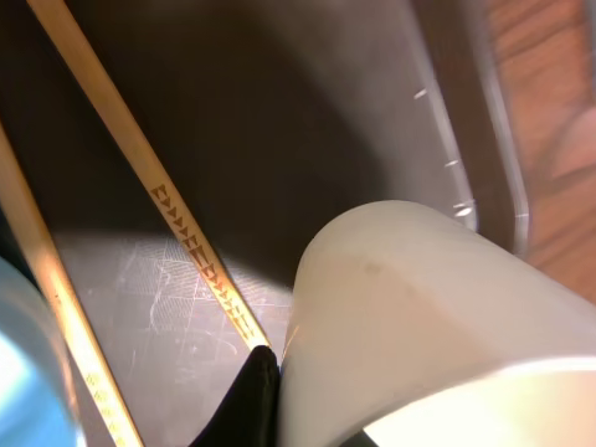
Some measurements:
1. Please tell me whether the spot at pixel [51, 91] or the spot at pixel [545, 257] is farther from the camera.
Looking at the spot at pixel [51, 91] and the spot at pixel [545, 257], the one further back is the spot at pixel [545, 257].
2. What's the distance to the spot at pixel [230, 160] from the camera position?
In camera coordinates, the spot at pixel [230, 160] has a depth of 124 mm.
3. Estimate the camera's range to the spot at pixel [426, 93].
The distance from the camera to the spot at pixel [426, 93] is 141 mm.
